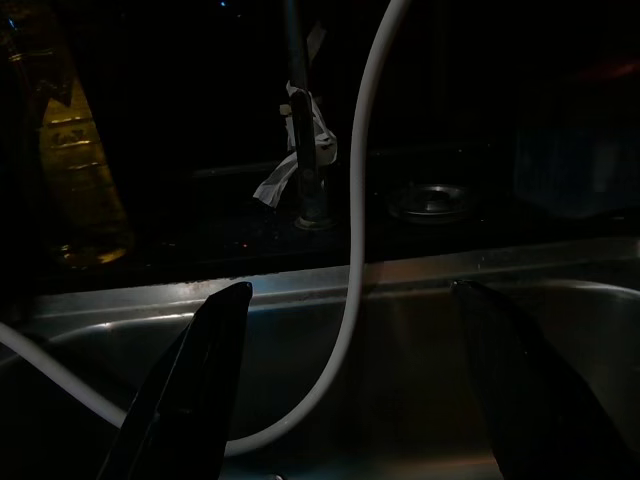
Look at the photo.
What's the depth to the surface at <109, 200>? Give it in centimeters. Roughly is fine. 35cm.
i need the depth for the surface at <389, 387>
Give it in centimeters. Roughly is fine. 34cm.
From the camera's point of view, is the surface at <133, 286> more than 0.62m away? No.
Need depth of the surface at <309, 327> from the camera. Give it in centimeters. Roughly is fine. 33cm.
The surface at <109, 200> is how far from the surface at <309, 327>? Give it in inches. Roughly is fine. 8in.
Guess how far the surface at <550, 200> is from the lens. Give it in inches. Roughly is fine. 13in.
